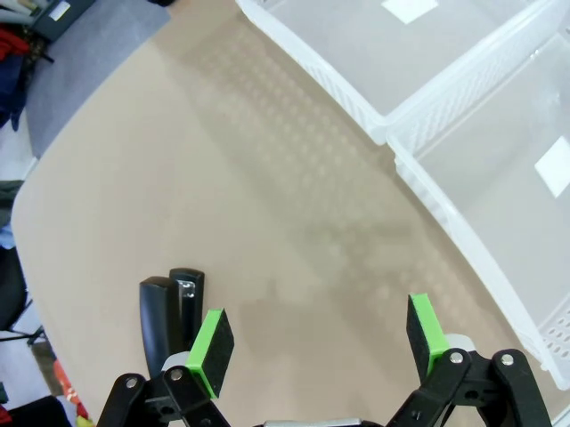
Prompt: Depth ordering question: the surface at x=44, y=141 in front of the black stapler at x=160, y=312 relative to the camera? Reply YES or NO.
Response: NO

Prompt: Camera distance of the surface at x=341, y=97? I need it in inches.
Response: around 8.9 inches

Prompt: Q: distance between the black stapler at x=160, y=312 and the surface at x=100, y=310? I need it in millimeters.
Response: around 137 millimeters

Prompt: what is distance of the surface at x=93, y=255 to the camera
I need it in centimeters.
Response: around 31.0 centimeters

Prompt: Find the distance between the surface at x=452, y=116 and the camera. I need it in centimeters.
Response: around 22.7 centimeters

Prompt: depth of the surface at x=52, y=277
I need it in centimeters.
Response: around 32.5 centimeters

